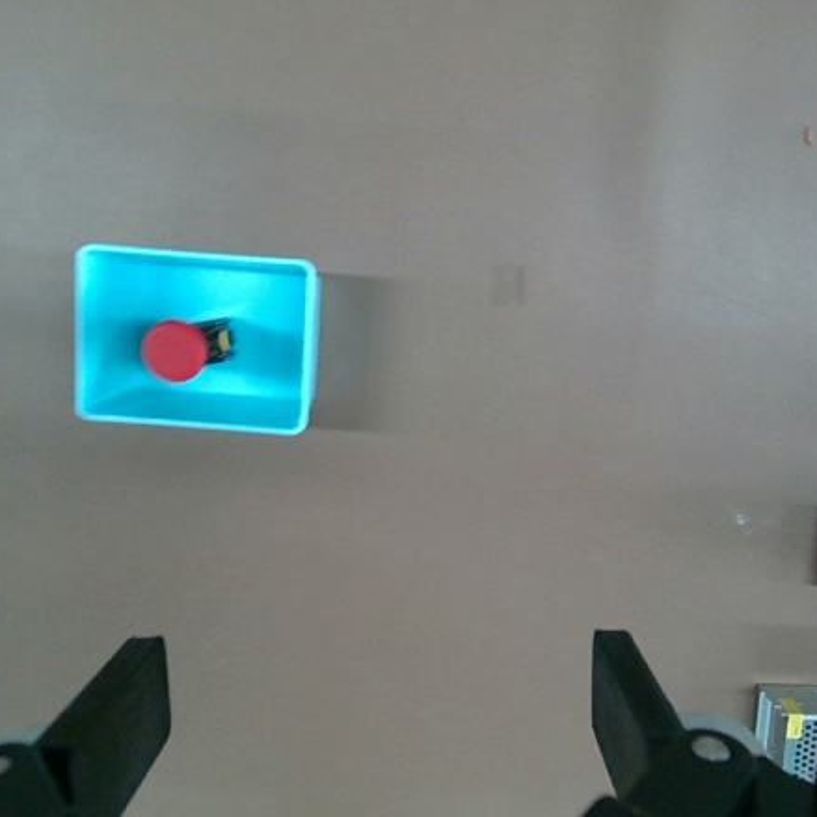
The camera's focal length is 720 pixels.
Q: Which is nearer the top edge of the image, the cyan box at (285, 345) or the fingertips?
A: The cyan box at (285, 345) is closer to the top edge than the fingertips.
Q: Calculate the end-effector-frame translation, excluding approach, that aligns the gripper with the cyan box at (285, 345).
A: It needs 3.7 inches to the left and 2.2 inches up.
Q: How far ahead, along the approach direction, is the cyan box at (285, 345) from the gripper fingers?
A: Around 14.0 inches to go.
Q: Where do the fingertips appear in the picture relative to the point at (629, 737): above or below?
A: In the picture, the fingertips are above the point at (629, 737).
